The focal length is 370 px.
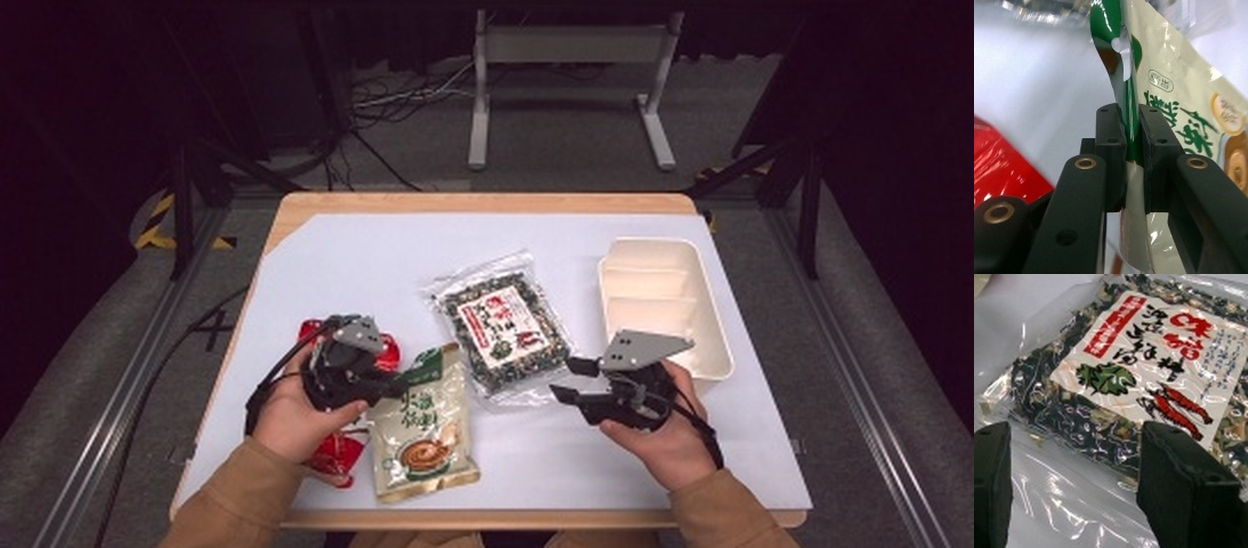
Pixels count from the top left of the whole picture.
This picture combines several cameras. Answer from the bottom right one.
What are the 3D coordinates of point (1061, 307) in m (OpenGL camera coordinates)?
(-0.038, 0.077, -0.274)

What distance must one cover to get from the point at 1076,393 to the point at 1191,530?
15.1cm

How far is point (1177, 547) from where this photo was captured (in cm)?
8.1

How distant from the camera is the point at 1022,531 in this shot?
17.8cm

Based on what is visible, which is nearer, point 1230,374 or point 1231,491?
point 1231,491

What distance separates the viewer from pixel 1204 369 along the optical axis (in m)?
0.247

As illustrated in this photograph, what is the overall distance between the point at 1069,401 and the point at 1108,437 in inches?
1.23

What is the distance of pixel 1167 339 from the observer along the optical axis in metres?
0.260

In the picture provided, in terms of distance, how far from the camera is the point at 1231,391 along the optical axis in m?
0.240

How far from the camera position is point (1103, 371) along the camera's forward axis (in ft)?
0.763

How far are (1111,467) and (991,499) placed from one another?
13.1 cm

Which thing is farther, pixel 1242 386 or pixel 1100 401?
pixel 1242 386

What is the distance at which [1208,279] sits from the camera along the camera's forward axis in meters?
0.321

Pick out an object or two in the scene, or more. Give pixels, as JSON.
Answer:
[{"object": "clear bag", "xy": [1159, 366]}]

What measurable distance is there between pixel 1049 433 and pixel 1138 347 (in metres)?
0.089

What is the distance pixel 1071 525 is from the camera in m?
0.184

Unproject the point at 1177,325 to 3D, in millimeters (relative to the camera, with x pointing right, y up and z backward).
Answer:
(45, 59, -271)
